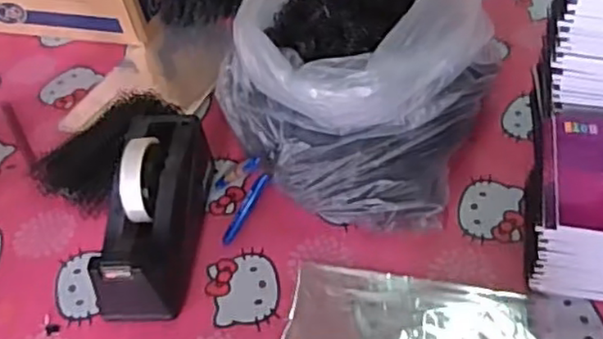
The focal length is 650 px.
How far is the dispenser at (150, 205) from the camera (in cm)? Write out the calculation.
Edges: (175, 114), (128, 321)
Actual span ≈ 22.4 cm
Span in the image = sqrt((175 - 128)^2 + (321 - 114)^2) = 212 px
Depth = focal length * actual span / span in the image = 650 * 22.4 / 212 = 68.7 cm
